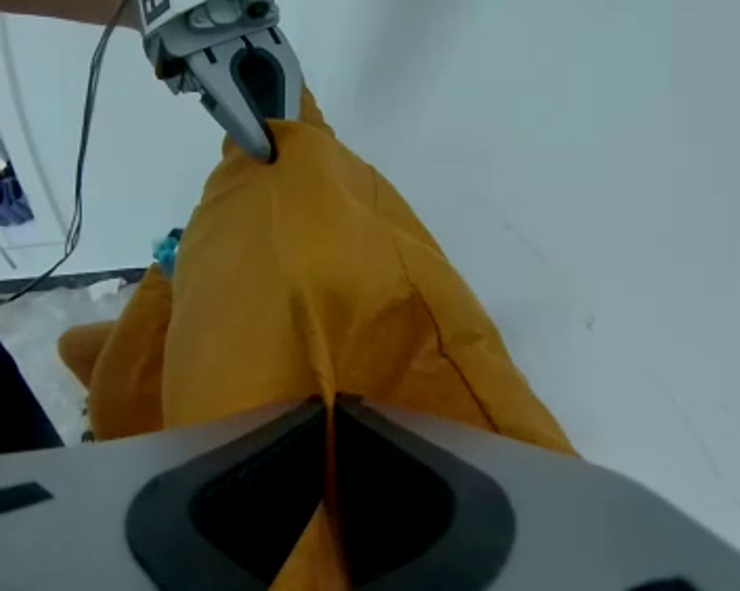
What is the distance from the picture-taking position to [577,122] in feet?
0.725

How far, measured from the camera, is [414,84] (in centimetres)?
40.0

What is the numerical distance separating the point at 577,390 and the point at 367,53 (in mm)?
614

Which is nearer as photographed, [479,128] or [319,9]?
[479,128]

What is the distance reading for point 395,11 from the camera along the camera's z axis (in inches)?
14.93

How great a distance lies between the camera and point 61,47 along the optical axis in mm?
499

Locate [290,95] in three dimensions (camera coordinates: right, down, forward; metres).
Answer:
(-0.067, -0.172, 0.232)

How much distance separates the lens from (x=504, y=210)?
0.325 metres

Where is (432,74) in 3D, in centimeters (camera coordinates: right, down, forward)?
(9.2, -29.1, 35.8)

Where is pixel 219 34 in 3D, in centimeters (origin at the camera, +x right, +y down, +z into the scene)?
(-11.1, -19.3, 16.9)

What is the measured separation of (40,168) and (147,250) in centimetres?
55.8

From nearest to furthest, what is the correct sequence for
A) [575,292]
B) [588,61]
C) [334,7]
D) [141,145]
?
[588,61], [575,292], [334,7], [141,145]

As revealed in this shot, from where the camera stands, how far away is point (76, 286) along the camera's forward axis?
113.9 centimetres

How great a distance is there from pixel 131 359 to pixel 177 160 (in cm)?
83.1

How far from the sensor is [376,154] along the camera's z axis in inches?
21.72

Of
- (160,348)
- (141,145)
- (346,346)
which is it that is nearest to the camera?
(346,346)

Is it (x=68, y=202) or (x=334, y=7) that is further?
(x=68, y=202)

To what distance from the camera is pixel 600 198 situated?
22.6cm

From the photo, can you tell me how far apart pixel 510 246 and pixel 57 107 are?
1320 mm

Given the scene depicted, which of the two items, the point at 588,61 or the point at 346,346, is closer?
the point at 346,346

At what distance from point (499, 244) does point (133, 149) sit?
3.862 feet

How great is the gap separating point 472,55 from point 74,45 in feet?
3.712

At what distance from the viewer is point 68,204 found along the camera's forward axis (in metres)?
0.873
